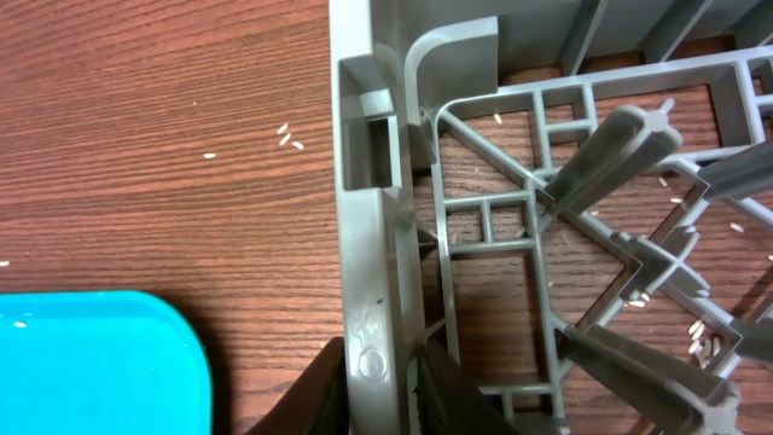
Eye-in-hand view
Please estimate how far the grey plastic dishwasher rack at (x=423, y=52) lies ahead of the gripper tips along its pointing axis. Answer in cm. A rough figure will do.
6
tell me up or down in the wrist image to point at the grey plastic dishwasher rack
up
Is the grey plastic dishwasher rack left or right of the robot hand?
right
